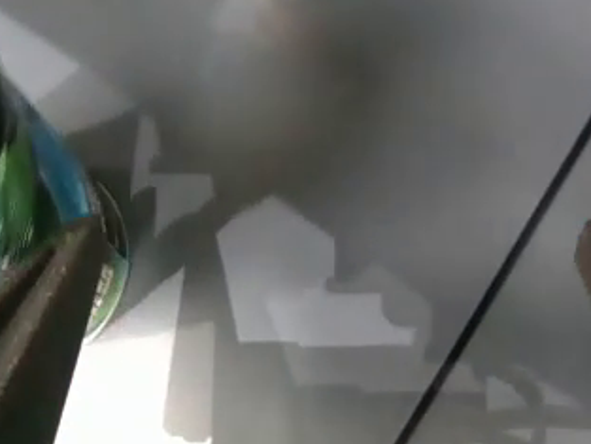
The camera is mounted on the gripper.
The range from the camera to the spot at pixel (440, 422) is 7.8 inches.
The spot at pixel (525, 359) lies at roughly 8.2 inches from the camera.
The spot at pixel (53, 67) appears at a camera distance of 8.9 inches.
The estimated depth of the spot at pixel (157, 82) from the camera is 9.0 inches.
